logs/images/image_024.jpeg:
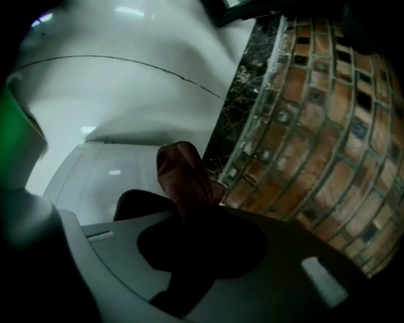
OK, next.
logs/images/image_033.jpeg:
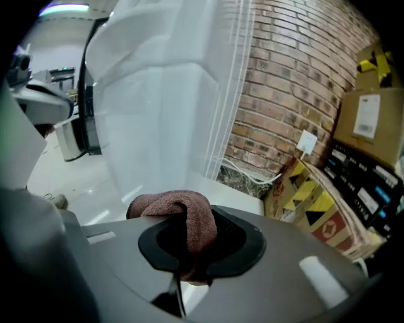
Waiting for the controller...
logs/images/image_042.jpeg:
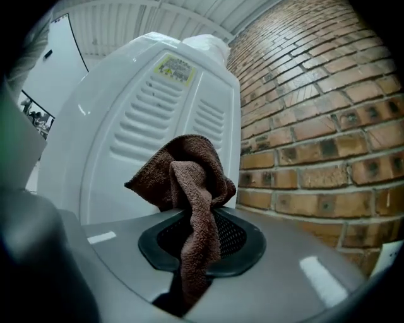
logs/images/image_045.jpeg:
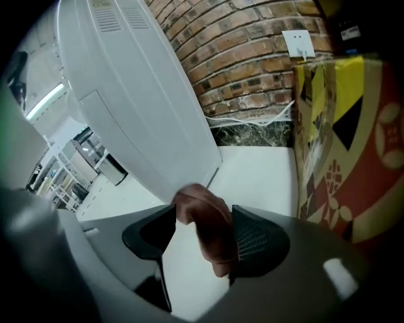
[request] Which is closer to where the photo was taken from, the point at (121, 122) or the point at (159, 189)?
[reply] the point at (121, 122)
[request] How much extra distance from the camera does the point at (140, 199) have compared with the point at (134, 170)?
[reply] 29.9 centimeters
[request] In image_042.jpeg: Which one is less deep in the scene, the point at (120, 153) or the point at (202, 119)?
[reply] the point at (120, 153)
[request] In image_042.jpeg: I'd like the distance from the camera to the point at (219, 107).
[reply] 15.6 centimeters
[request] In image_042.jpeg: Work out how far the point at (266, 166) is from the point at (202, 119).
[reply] 23.5 centimeters
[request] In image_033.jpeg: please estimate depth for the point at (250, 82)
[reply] 32.1 centimeters
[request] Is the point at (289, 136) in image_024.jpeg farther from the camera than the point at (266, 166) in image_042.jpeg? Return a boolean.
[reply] false
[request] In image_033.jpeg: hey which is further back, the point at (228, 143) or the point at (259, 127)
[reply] the point at (228, 143)
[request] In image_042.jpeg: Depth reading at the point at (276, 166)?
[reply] 22.3 centimeters
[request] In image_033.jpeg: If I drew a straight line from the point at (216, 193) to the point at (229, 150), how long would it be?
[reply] 23.8 centimeters
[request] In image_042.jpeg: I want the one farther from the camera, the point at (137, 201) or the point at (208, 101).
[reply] the point at (208, 101)
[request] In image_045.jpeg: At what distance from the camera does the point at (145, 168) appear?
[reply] 19.7 centimeters
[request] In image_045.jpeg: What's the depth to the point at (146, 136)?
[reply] 19.1 centimeters
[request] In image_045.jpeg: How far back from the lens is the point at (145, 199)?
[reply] 46.2 centimeters
